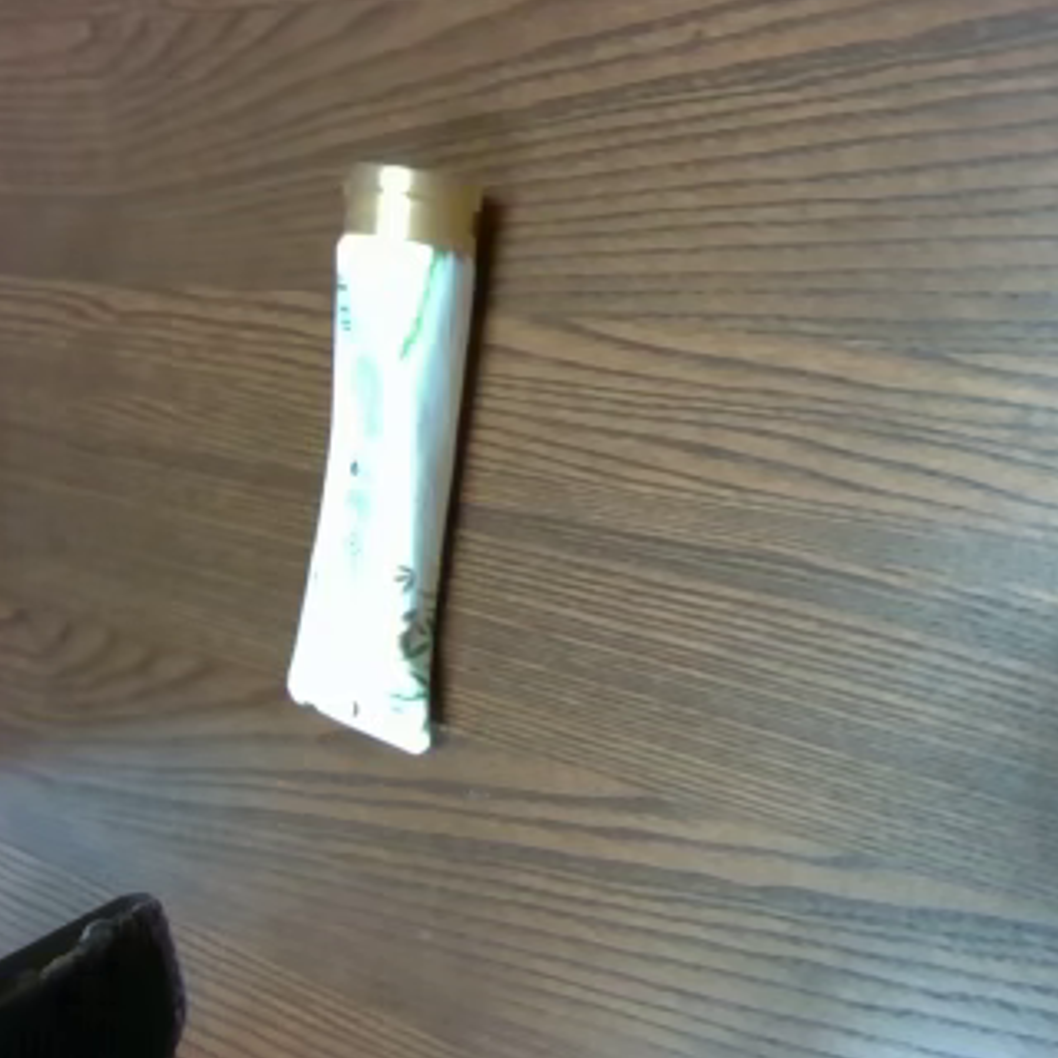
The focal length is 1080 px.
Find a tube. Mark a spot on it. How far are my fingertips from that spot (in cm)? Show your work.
Where the fingertips would meet: pixel (689, 957), depth ≈ 9.5 cm
Tube: pixel (405, 256), depth ≈ 37.5 cm
Ahead = object depth − fingertip depth = 37.5 − 9.5 = 28.0 cm
Right of the fingertips ≈ -10.0 cm
Down from the fingertips ≈ -14.2 cm
Total distance = √(ahead² + right² + down²) = √(28.0² + (-10.0)² + (-14.2)²) = 32.9 cm
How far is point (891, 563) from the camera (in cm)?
34.4
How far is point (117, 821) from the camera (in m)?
0.502
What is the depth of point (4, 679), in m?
0.537
